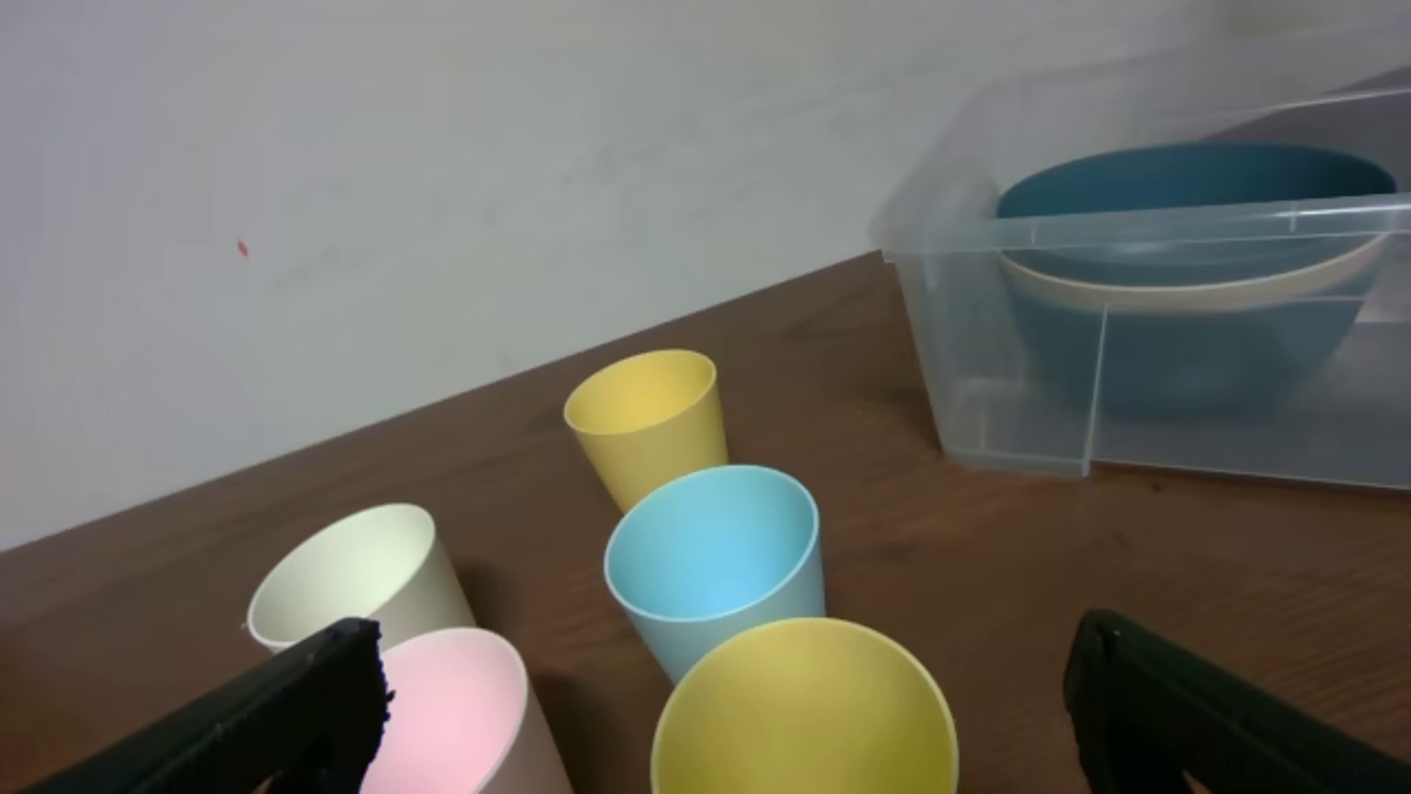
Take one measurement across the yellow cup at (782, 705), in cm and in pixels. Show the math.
Real span ≈ 7.6 cm
Endpoints: (666, 705), (946, 705)
Span in the image = 946 - 666 = 280 px
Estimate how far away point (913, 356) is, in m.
0.501
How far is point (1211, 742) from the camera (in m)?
0.060
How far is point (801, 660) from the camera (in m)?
0.216
